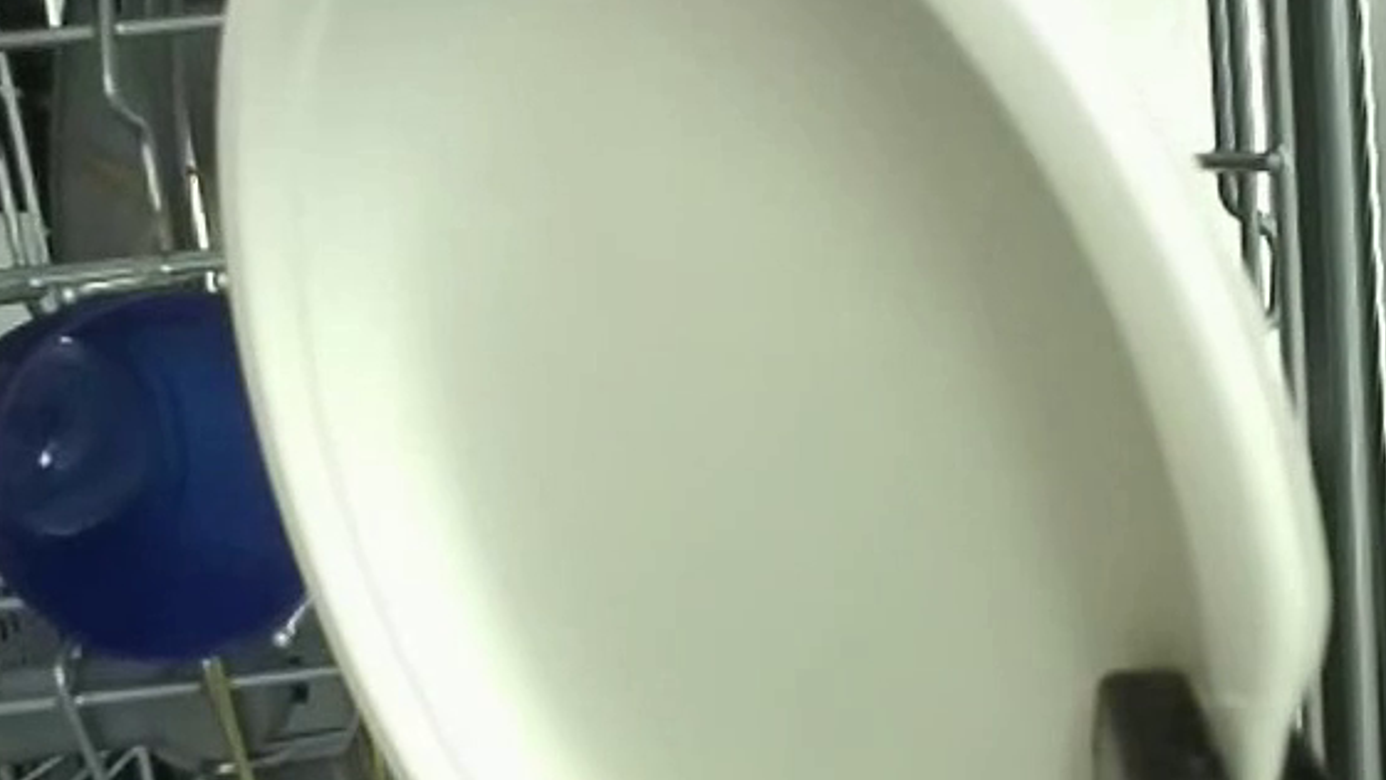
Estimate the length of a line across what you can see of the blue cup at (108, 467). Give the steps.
Real size ≈ 7.4 cm
Opposite edges: (64, 307), (162, 663)
Apparent size = √((162 − 64)² + (663 − 307)²) = 369 px
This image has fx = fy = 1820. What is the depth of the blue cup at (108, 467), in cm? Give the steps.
Distance = focal length × real size ÷ apparent size = 1820 × 7.4 ÷ 369 = 36.5 cm
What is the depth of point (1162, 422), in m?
0.148
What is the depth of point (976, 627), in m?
0.196
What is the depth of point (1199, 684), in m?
0.158
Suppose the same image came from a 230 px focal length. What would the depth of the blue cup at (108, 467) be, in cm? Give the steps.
Distance = focal length × real size ÷ apparent size = 230 × 7.4 ÷ 369 = 4.6 cm
